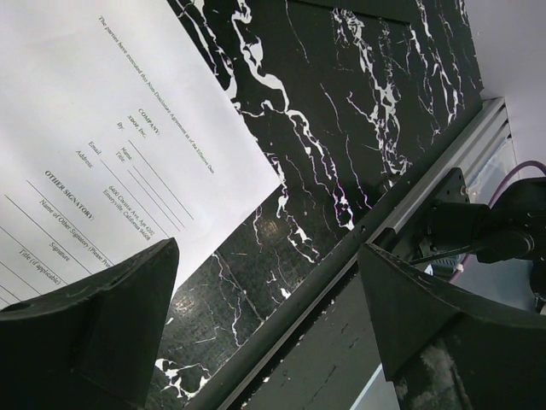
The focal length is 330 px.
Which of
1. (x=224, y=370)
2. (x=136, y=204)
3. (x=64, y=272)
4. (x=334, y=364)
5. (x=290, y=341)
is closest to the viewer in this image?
(x=64, y=272)

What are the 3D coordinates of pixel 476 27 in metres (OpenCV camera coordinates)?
(0.324, -0.288, 0.526)

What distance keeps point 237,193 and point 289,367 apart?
173 mm

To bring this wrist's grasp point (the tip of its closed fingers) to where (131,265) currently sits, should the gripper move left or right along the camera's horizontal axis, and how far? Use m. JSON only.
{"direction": "left", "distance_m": 0.045}

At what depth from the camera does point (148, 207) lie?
0.232 meters

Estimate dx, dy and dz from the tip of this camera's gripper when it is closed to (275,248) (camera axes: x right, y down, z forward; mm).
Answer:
(3, 17, 149)

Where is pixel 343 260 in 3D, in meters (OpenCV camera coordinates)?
(0.075, 0.056, 0.360)

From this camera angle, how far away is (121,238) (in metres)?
0.222

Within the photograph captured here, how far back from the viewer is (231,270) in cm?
27.3

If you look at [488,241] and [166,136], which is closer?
[166,136]

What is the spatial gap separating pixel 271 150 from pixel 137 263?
19.9cm

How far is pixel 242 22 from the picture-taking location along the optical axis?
26.9 centimetres

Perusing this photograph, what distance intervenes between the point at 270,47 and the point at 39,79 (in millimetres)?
176

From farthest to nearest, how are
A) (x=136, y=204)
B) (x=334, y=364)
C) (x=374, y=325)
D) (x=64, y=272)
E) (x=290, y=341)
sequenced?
(x=334, y=364) → (x=290, y=341) → (x=136, y=204) → (x=64, y=272) → (x=374, y=325)

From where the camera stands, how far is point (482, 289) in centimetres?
55.4

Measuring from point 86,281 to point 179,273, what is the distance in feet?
0.511

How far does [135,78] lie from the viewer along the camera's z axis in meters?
0.223

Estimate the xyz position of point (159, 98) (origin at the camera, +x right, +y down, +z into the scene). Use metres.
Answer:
(-0.081, -0.077, 0.233)

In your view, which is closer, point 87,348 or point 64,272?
point 87,348

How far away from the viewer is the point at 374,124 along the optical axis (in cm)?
37.3

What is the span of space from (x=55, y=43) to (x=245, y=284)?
0.212m

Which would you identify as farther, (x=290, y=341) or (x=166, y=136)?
(x=290, y=341)

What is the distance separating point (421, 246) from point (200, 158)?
11.95 inches

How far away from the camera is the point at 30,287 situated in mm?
193

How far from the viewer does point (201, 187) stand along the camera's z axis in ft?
0.834

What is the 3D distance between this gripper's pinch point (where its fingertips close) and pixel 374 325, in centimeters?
5.3

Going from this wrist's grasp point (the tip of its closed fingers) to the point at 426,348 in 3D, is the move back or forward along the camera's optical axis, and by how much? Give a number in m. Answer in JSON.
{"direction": "back", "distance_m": 0.062}
